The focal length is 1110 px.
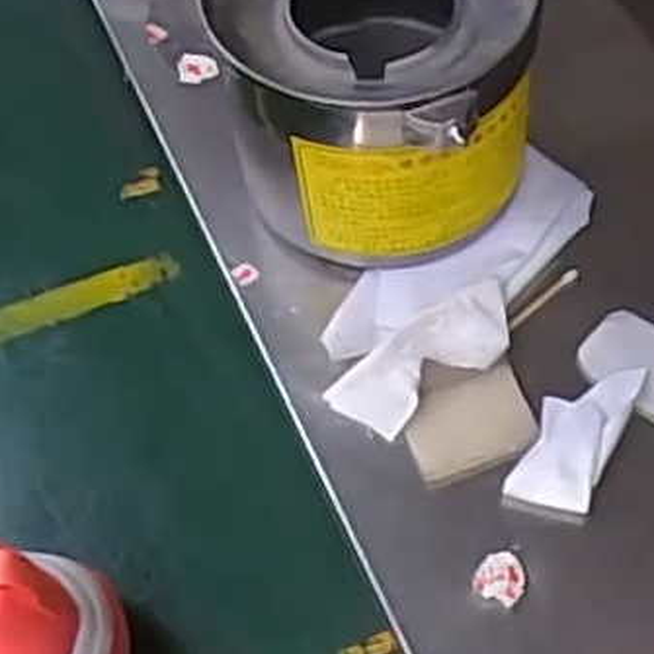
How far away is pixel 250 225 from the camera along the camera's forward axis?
0.540 meters

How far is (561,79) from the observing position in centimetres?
56.9

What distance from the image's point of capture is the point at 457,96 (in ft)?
1.418

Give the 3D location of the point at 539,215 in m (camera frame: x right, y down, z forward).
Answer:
(0.103, -0.054, 0.526)

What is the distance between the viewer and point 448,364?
0.485 meters

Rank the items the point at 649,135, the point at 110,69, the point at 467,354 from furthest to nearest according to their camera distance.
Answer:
the point at 110,69
the point at 649,135
the point at 467,354

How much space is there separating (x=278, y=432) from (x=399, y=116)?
16.1 centimetres

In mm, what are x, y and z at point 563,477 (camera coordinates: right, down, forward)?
(98, 63, 451)

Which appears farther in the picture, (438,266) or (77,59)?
(77,59)

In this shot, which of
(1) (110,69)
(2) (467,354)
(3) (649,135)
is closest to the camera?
(2) (467,354)

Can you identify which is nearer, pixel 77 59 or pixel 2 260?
pixel 2 260

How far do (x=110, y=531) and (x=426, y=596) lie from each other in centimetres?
14.3

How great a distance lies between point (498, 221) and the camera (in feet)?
1.708

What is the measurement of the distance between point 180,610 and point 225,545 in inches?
1.27

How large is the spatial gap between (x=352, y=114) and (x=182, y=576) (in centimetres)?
20.6

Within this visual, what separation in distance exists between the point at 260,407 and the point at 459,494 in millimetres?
111

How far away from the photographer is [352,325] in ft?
1.643

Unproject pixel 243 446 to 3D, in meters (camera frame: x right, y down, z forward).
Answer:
(-0.037, 0.054, 0.514)

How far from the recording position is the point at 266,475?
0.503m

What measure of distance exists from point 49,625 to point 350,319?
0.183 meters

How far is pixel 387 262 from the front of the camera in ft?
1.689

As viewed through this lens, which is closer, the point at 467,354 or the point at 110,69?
the point at 467,354

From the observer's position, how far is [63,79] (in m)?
0.641
